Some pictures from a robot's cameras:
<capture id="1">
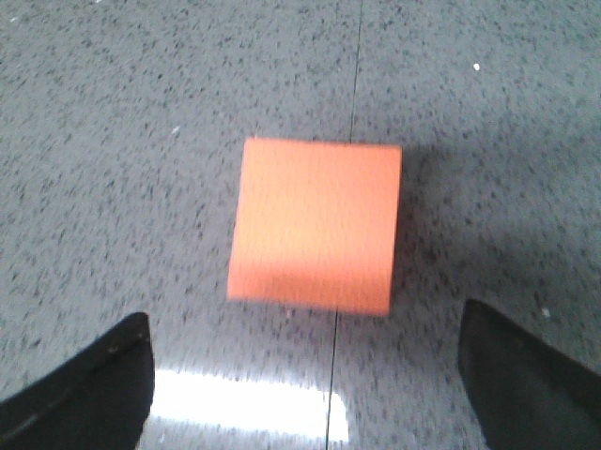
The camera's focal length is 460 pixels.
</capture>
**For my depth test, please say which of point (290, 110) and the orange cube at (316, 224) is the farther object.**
Point (290, 110).

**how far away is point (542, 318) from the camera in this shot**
Close to 213 millimetres.

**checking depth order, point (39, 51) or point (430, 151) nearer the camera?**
Point (430, 151), it seems.

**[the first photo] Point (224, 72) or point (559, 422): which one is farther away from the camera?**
Point (224, 72), it's more distant.

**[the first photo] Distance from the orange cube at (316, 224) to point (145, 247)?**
About 113 millimetres.

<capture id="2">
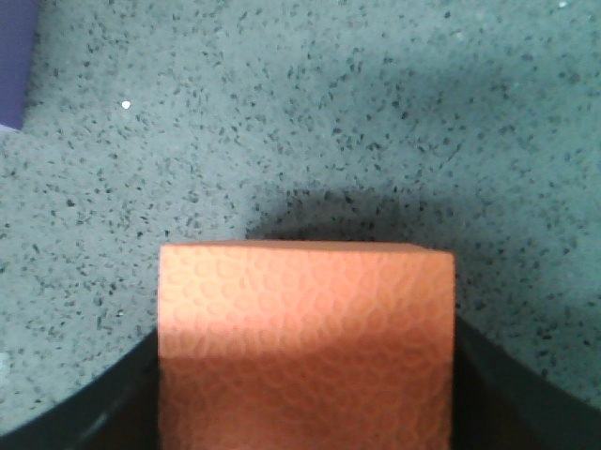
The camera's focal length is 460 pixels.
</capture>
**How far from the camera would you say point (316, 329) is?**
88 millimetres or so.

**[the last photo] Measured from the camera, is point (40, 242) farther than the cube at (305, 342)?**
Yes.

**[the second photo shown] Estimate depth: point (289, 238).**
Maybe 163 millimetres.

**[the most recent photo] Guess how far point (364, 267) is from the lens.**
The depth is 90 millimetres.

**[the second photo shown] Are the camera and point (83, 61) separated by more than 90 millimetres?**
Yes.

